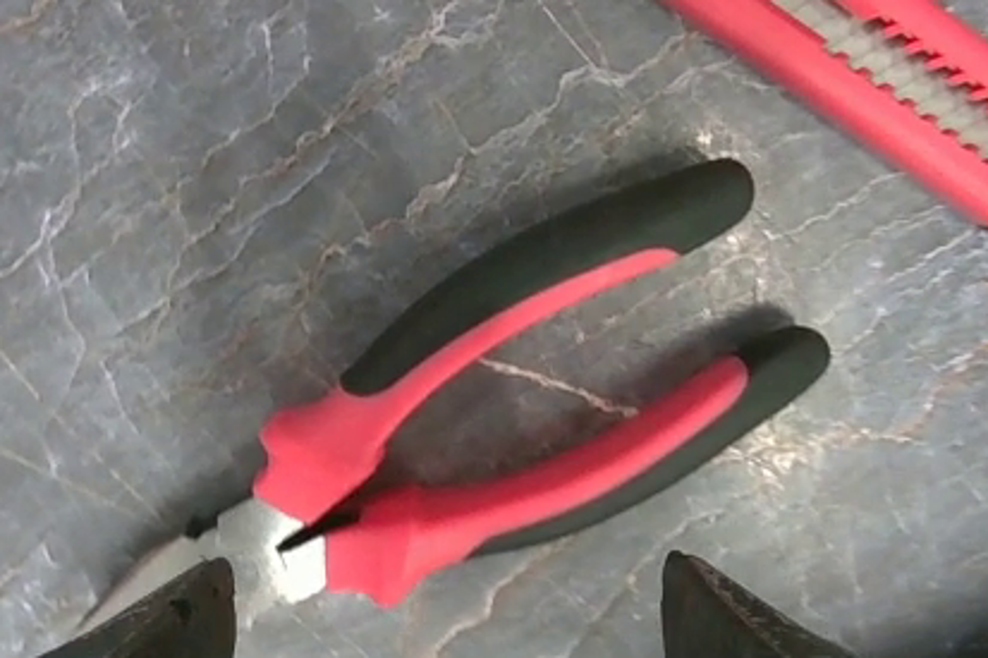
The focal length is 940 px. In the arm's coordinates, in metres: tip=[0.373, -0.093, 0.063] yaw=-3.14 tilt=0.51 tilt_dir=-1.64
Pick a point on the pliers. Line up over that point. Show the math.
Pliers: pixel (604, 462)
Where the gripper would land: (441, 498)
Error right in the image ≈ 0.031 m
Error up in the image ≈ 0.007 m
Image right, in the arm's axes = (cos(yaw), sin(yaw)) = (cos(-3.14), sin(-3.14)) = (-1.000, -0.002)
Image up, in the arm's axes = (-sin(yaw), cos(yaw)) = (0.002, -1.000)
Move = error right · image right + error up · image up = 0.031 · (-1.000, -0.002) + 0.007 · (0.002, -1.000) = (-0.031, -0.007) m
Goal = tip + move = (0.373, -0.093) + (-0.031, -0.007) = (0.342, -0.100) m
Length of the move = √((-0.031)² + (-0.007)²) = 0.032 m
Lined up before moving (within 0.02 m)? 0.032 ≥ 0.02, so no
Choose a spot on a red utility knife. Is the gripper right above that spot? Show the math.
Red utility knife: pixel (924, 89)
Where the gripper would land: (441, 498)
Error right in the image ≈ 0.087 m
Error up in the image ≈ 0.075 m
Image right, in the arm's axes = (cos(yaw), sin(yaw)) = (cos(-3.14), sin(-3.14)) = (-1.000, -0.002)
Image up, in the arm's axes = (-sin(yaw), cos(yaw)) = (0.002, -1.000)
Move = error right · image right + error up · image up = 0.087 · (-1.000, -0.002) + 0.075 · (0.002, -1.000) = (-0.087, -0.075) m
Goal = tip + move = (0.373, -0.093) + (-0.087, -0.075) = (0.286, -0.168) m
Length of the move = √((-0.087)² + (-0.075)²) = 0.115 m
Lined up (within 0.02 m)? 0.115 ≥ 0.02, so no
